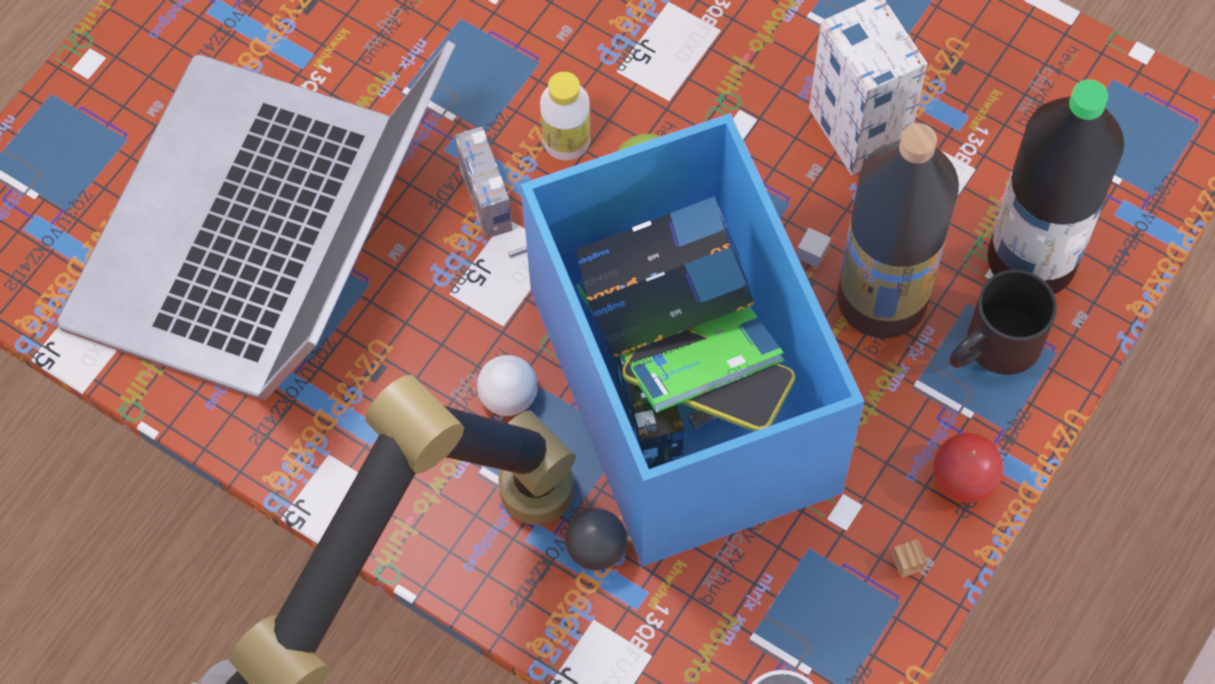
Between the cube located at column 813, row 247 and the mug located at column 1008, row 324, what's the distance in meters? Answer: 0.20 m
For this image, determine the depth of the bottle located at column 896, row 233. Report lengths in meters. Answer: It's about 2.03 m away.
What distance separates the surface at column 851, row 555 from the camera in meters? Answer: Around 2.14 m.
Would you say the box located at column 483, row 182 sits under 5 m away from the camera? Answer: Yep
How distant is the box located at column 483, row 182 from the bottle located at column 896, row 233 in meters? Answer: Looks like 0.42 m.
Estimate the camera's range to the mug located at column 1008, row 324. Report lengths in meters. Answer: Roughly 2.23 m.
